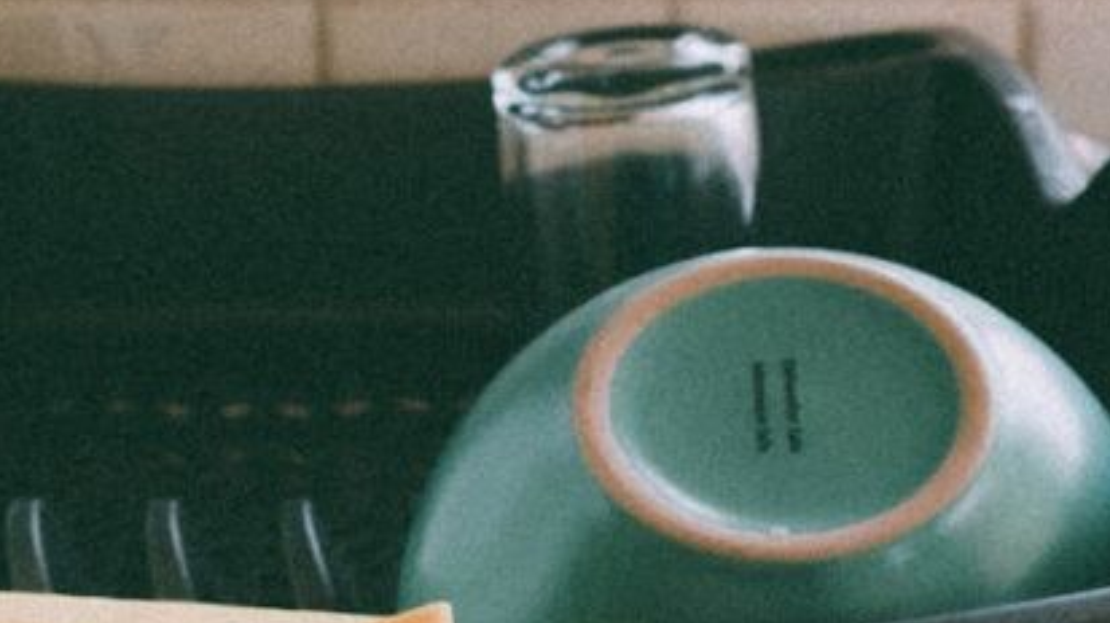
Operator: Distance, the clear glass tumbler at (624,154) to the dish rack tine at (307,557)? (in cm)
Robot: Best guess: 11.2 centimeters.
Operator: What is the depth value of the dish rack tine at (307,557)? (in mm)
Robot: 690 millimeters.
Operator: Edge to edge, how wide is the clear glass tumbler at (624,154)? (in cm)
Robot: Roughly 7.2 centimeters.
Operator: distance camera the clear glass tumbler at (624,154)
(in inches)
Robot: Looks like 27.6 inches.
